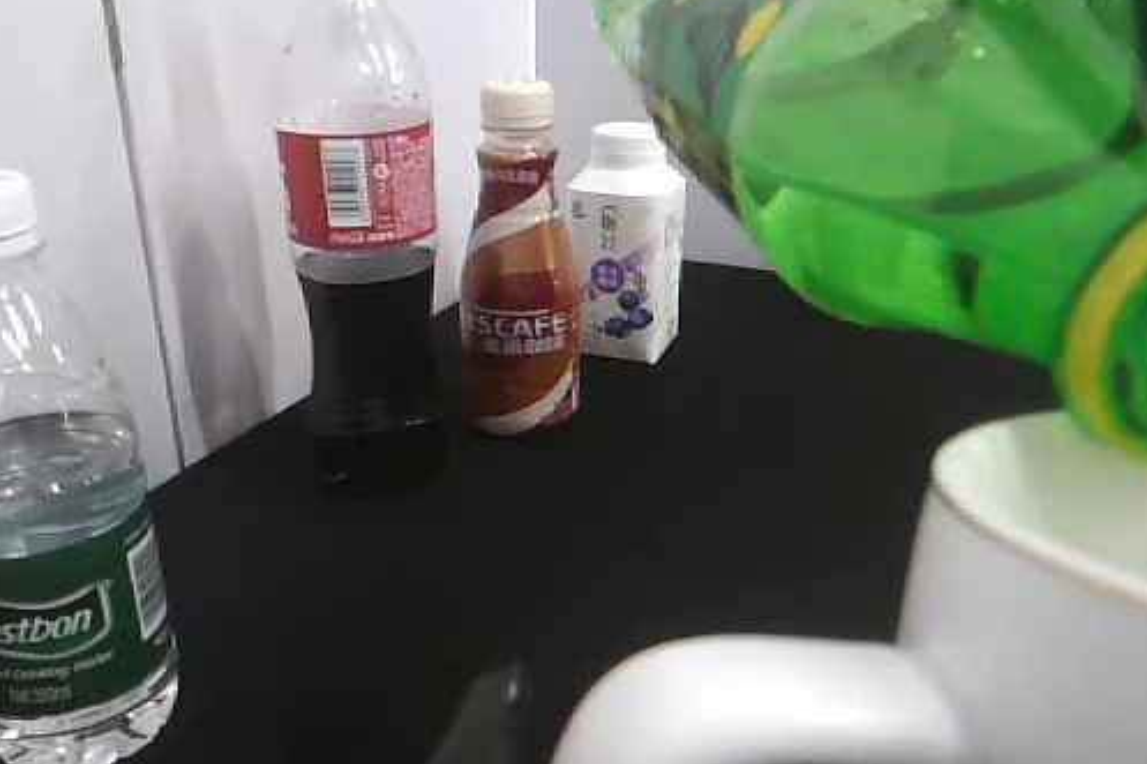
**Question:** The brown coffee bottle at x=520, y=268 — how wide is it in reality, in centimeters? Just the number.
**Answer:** 5

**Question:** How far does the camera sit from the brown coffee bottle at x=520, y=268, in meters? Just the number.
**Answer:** 0.53

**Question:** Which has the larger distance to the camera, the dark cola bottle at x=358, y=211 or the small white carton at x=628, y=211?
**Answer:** small white carton

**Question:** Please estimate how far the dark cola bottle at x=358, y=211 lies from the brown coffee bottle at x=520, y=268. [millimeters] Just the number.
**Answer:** 100

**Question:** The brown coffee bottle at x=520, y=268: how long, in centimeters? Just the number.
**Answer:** 16

